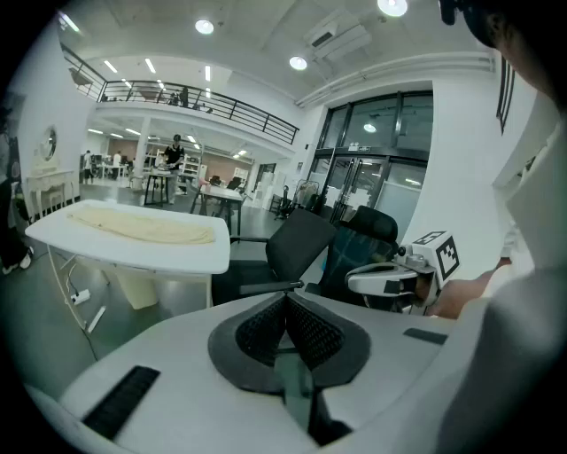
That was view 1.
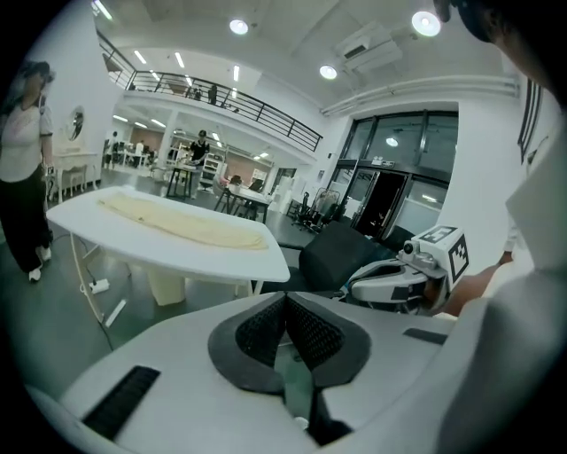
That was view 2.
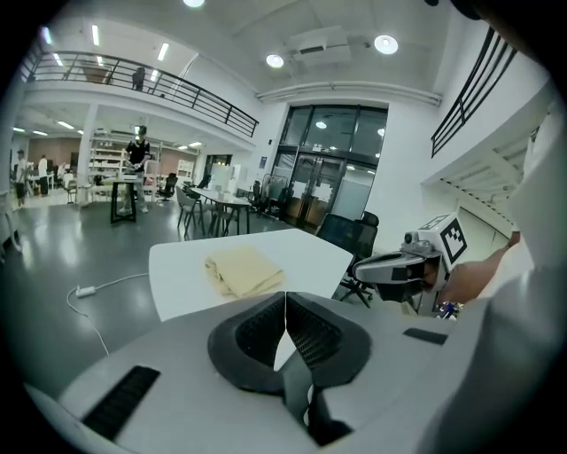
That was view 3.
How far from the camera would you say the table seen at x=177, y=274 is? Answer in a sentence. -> The distance between the lens and the table seen at x=177, y=274 is 0.35 m.
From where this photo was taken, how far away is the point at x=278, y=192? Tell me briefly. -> The point at x=278, y=192 sits 4.55 m from the camera.
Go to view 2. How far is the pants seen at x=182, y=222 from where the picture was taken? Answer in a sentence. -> The range from the camera to the pants seen at x=182, y=222 is 0.56 m.
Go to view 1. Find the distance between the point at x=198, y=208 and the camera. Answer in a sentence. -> The image puts the point at x=198, y=208 at a depth of 3.30 m.
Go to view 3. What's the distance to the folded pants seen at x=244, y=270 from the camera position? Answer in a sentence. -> The folded pants seen at x=244, y=270 appear at a camera distance of 0.44 m.
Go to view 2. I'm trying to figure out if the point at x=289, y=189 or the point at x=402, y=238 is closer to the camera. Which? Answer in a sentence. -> Between the point at x=289, y=189 and the point at x=402, y=238, the one closer to the camera is the point at x=402, y=238.
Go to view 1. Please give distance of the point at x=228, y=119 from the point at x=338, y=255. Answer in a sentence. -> The distance of the point at x=228, y=119 from the point at x=338, y=255 is about 5.17 m.
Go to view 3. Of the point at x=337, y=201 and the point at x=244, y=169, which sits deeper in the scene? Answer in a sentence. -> From the camera's viewpoint, the farther of the point at x=337, y=201 and the point at x=244, y=169 is the point at x=244, y=169.
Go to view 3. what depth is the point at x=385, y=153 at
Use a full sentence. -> The distance between the camera and the point at x=385, y=153 comes out to 2.77 m.
